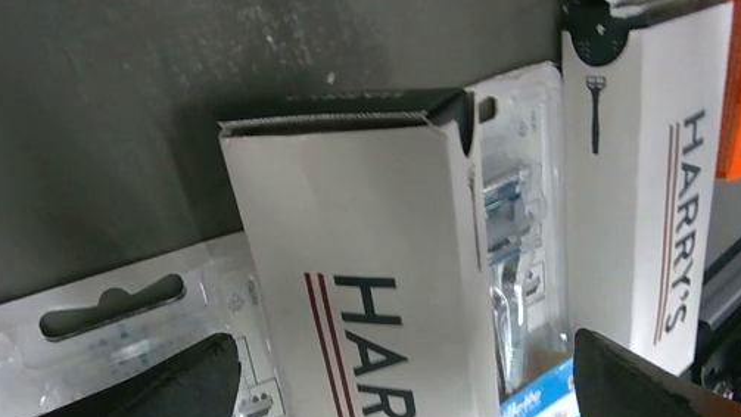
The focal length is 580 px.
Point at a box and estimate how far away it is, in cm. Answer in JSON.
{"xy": [645, 41], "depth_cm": 18.4}
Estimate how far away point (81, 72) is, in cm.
13.3
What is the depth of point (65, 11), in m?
0.13
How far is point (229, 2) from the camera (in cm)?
14.6
